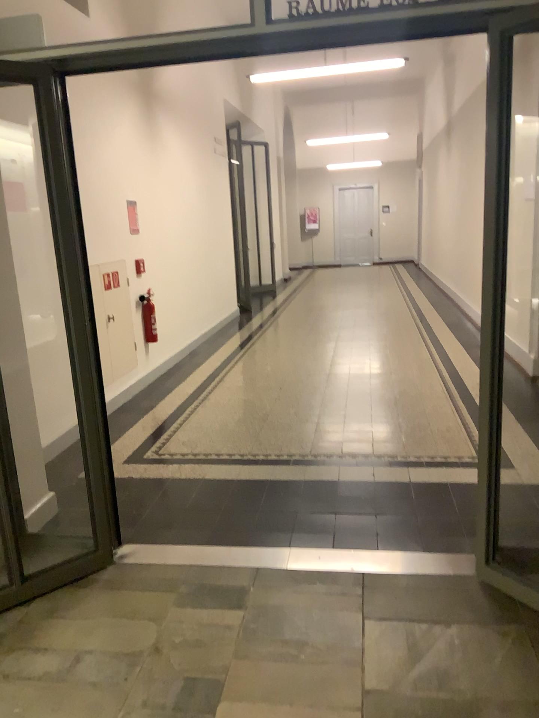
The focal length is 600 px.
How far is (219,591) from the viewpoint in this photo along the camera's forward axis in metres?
2.51

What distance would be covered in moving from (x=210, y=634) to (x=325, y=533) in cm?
86

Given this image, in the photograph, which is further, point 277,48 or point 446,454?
point 446,454

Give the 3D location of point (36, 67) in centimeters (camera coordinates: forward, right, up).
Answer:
(232, -90, 110)

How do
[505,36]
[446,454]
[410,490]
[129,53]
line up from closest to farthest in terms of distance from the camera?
[505,36]
[129,53]
[410,490]
[446,454]

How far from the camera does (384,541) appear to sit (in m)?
2.83

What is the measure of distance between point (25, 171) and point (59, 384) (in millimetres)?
1422

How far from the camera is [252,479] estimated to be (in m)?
3.63

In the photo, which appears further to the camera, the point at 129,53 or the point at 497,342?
the point at 129,53

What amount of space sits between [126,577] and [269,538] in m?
0.69

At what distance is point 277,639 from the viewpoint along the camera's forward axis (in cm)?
219

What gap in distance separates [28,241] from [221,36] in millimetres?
2333

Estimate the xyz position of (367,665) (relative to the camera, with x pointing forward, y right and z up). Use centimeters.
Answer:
(205, 34, -108)

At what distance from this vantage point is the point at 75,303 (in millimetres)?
2451

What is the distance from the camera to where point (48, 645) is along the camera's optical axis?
2.22 meters

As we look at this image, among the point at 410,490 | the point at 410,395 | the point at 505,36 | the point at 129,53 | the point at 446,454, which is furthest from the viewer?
the point at 410,395

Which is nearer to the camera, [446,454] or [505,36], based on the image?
[505,36]

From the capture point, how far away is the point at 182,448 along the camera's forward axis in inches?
164

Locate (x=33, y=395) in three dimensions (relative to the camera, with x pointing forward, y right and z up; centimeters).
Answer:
(392, -154, -29)

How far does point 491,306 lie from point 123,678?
72.0 inches

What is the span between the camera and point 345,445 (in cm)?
408

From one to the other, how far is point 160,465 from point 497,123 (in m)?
2.82

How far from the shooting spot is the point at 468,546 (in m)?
2.74
